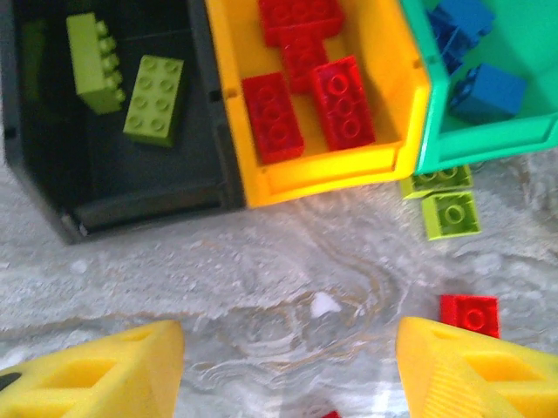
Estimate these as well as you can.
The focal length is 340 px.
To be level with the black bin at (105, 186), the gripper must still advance 16.8 centimetres.
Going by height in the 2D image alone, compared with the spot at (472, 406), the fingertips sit higher.
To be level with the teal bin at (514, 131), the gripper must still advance 17.8 centimetres.
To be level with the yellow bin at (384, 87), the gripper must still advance 18.6 centimetres.
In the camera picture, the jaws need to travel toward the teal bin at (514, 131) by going up.
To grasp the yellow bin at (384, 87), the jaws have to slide right.
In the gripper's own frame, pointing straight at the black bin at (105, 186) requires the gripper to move down.
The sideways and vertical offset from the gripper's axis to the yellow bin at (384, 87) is 6.8 centimetres right and 4.6 centimetres up.
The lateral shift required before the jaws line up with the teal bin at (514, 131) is 16.4 centimetres right.
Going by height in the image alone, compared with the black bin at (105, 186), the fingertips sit lower.
